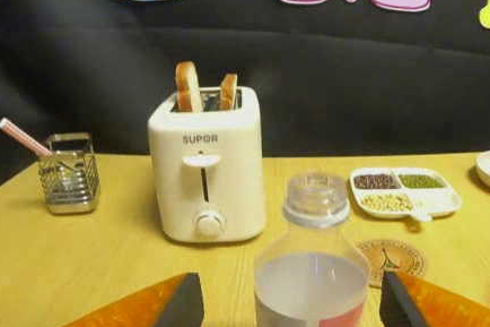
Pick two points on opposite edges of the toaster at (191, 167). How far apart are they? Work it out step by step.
True span ≈ 11.1 cm
Opposite edges: (152, 171), (261, 162)
Span in pixels = sqrt((261 - 152)^2 + (171 - 162)^2) = 109 px
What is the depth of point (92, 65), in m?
0.621
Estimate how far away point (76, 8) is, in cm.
58.4
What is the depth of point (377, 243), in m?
0.390
